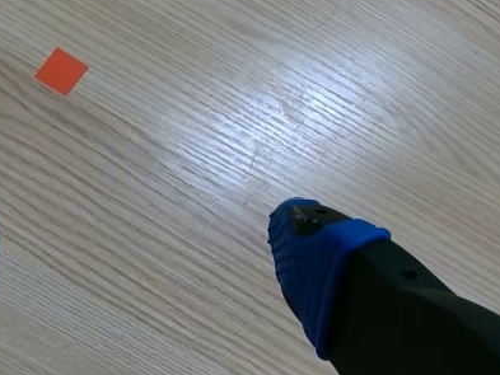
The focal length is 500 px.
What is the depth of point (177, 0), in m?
0.276
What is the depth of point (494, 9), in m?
0.313
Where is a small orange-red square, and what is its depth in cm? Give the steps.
Location: (62, 70)
Opposite edges: (51, 88), (71, 56)
Apparent span = sqrt((71 - 51)^2 + (88 - 56)^2) = 38 px
Actual span ≈ 2.0 cm
Distance from the camera = focal length * actual span / apparent span = 500 * 2.0 / 38 = 26.3 cm
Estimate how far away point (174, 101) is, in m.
0.265
